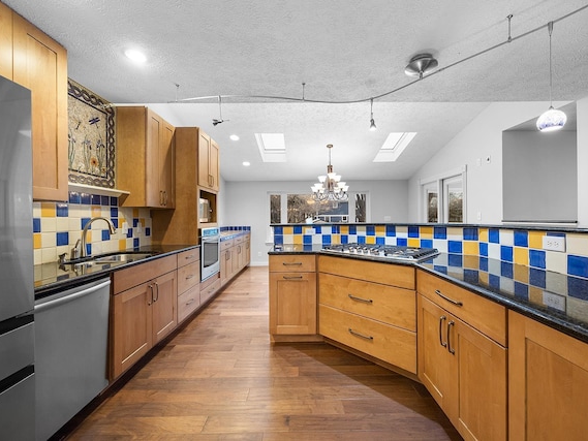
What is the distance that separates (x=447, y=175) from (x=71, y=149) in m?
5.46

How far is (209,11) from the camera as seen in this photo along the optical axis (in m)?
1.47

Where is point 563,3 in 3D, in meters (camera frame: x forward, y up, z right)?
(1.40, 1.15, 1.43)

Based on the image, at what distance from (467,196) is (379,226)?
2731 millimetres

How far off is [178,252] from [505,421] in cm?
259

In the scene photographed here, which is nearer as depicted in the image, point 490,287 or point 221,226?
point 490,287

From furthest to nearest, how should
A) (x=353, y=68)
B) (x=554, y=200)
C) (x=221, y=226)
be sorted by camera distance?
1. (x=221, y=226)
2. (x=554, y=200)
3. (x=353, y=68)

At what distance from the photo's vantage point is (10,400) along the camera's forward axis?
3.40 ft

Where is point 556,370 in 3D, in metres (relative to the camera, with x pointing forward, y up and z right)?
(0.81, -0.46, 0.81)

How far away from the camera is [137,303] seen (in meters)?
2.01

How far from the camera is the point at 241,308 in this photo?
136 inches

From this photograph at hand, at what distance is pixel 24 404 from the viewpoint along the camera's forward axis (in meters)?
1.09

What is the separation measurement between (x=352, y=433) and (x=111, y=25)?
2614mm

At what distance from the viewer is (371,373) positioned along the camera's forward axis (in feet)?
6.48

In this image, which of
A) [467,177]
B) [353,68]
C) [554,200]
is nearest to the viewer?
[353,68]

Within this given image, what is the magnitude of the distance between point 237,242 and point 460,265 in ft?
13.8

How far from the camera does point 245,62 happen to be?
6.36 ft

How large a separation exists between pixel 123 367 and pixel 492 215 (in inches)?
177

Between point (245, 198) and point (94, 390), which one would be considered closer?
point (94, 390)

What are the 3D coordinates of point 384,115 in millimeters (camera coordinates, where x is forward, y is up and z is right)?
(4297, 1676, 1455)

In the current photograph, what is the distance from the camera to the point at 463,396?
1.25 metres

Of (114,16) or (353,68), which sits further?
(353,68)

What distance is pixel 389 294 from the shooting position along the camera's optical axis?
1.88 metres
